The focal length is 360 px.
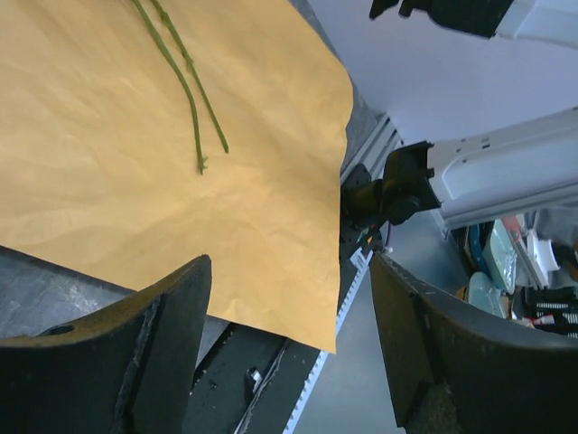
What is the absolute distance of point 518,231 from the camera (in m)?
1.003

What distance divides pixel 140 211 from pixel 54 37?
162 mm

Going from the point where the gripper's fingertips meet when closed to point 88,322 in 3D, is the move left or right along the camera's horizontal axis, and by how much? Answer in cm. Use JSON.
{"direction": "left", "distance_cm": 4.5}

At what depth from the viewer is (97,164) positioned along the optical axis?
0.961 ft

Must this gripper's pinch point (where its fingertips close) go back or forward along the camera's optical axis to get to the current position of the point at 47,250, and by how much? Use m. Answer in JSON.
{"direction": "forward", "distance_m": 0.102}

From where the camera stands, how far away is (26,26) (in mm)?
282

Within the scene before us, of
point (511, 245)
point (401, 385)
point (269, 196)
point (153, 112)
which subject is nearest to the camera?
point (401, 385)

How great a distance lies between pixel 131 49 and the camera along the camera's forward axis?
0.345 meters

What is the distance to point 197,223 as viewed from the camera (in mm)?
353

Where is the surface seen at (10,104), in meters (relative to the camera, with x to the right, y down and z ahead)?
(-0.206, -0.083, 0.254)

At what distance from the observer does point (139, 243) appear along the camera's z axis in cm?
30.5

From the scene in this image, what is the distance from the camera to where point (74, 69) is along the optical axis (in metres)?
0.298

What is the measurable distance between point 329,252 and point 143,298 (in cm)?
37.9

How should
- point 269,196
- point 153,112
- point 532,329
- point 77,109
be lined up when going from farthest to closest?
point 269,196
point 153,112
point 77,109
point 532,329

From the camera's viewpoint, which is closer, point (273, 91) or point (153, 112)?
point (153, 112)

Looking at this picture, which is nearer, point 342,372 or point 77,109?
point 77,109

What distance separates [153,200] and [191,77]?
15.8cm

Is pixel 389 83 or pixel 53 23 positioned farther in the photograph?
pixel 389 83

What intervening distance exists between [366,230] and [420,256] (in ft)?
0.623

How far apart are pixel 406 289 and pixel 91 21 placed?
0.371m

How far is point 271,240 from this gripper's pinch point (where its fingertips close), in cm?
26.1

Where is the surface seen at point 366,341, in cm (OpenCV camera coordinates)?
(10.3, 17.5, 50.2)

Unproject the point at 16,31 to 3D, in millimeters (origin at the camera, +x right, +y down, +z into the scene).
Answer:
(-218, -147, 275)

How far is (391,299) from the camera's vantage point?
0.116 metres

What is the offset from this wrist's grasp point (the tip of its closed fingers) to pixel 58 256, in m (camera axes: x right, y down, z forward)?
(-0.171, 0.009, 0.106)

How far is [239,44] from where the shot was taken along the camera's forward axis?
0.470m

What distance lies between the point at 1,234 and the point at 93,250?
58 mm
